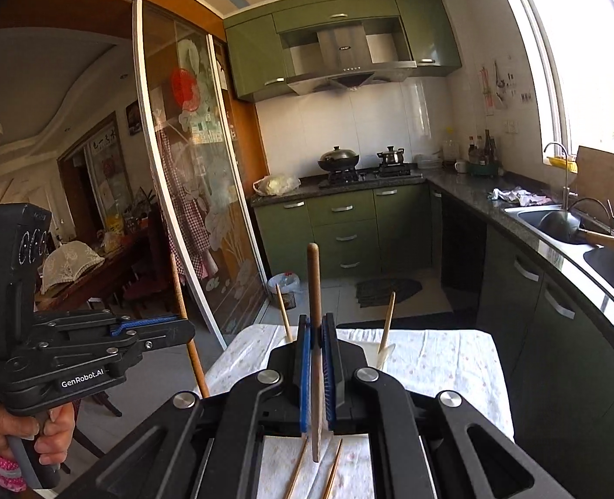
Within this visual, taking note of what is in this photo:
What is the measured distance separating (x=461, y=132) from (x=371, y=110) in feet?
2.635

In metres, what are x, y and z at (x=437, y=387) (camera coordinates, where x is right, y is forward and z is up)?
(0.223, 0.376, -0.235)

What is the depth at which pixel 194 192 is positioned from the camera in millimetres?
1321

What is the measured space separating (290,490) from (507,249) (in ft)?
2.963

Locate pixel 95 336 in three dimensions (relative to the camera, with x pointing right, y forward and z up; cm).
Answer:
(-15.5, 14.2, -6.2)

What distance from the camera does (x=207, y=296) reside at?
1329mm

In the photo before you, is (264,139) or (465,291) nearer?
(465,291)

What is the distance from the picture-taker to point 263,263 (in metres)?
2.125

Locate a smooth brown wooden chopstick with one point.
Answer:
[315,321]

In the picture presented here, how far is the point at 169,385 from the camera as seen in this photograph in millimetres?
1383

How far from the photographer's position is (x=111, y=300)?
2.609 metres

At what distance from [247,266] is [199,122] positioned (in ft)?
3.383

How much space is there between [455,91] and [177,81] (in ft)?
6.839

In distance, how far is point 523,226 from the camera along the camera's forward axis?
26.74 inches

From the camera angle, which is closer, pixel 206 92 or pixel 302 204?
pixel 206 92

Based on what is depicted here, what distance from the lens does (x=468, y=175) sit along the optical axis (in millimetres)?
1551

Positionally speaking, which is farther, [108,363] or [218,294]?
[218,294]

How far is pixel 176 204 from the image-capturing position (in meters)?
1.162
